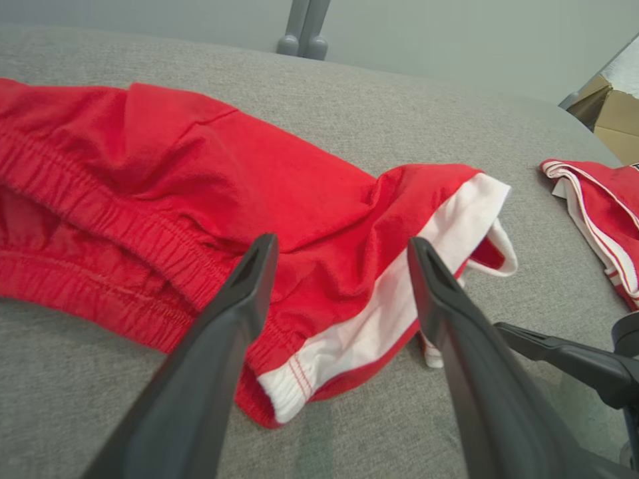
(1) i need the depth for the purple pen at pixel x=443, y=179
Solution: no purple pen visible
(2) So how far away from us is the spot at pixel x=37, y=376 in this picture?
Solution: around 12.2 centimeters
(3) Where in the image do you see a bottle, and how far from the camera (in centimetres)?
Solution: no bottle in view
